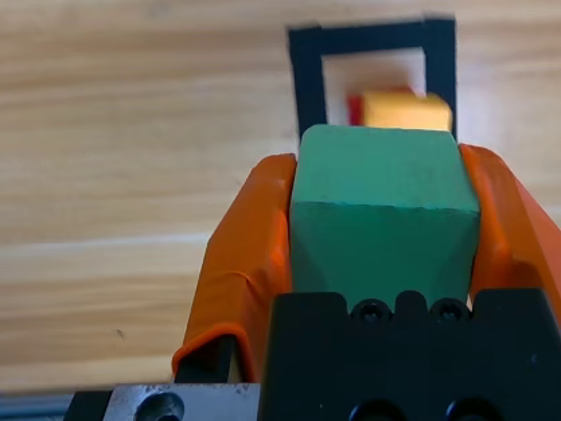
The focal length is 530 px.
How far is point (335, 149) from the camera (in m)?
0.13
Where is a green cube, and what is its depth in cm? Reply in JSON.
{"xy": [382, 209], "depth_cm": 11.2}
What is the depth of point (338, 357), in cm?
7.0
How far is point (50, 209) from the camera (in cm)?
35.0
